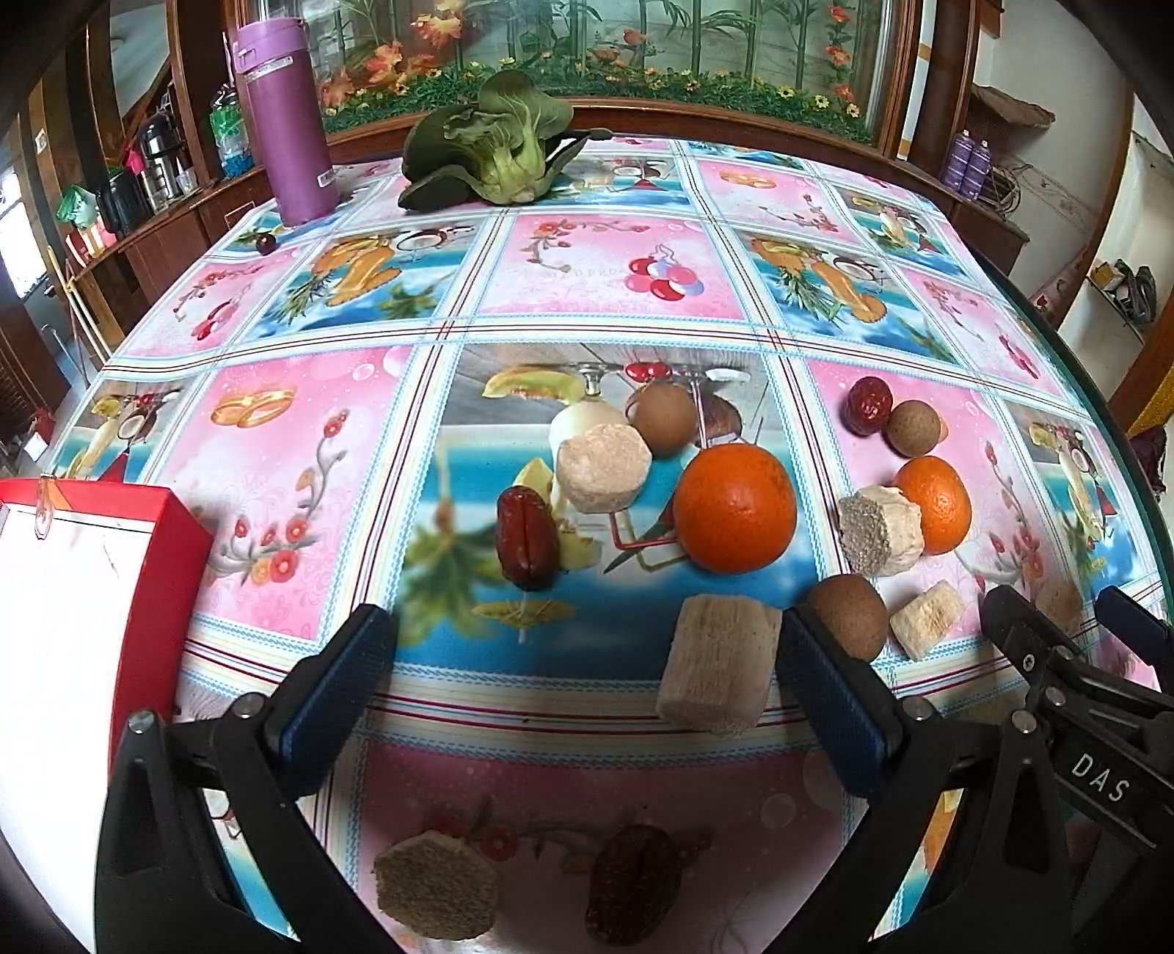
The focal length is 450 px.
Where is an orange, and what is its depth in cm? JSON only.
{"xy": [735, 514], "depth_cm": 10.1}
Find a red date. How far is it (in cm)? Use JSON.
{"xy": [527, 534], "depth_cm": 11.3}
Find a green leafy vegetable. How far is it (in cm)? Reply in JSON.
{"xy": [495, 150], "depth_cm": 23.3}
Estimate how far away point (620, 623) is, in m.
0.112
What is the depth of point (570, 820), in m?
0.083
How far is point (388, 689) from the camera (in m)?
0.100
